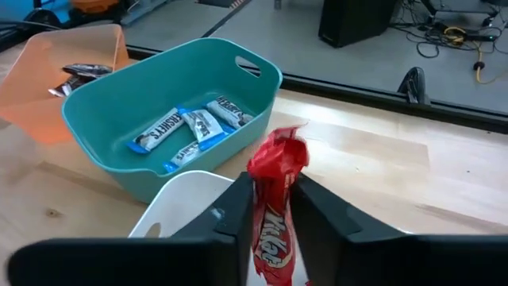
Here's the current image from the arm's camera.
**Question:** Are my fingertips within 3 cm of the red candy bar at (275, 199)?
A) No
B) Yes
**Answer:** B)

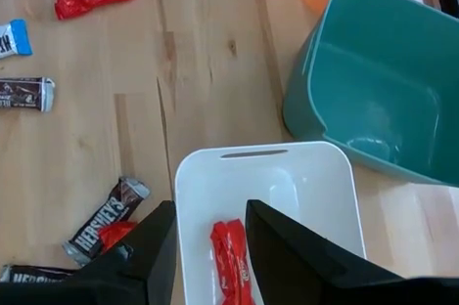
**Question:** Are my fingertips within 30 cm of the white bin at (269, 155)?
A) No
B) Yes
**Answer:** B)

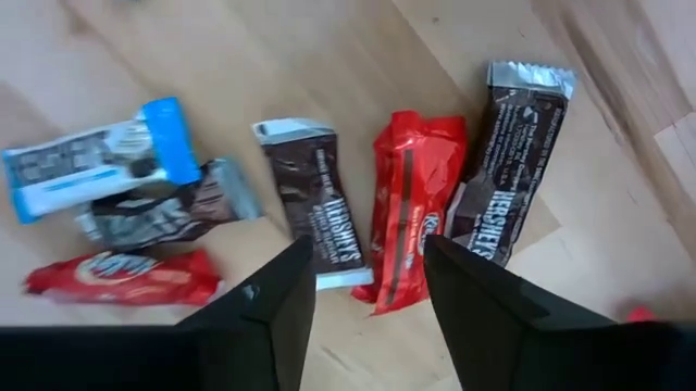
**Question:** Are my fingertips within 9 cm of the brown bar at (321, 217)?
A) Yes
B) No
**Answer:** A)

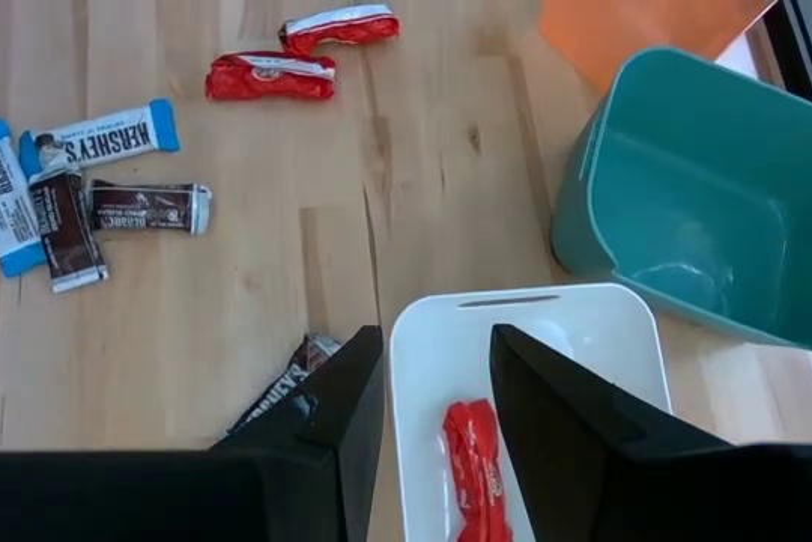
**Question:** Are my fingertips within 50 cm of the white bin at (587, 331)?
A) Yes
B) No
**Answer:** A)

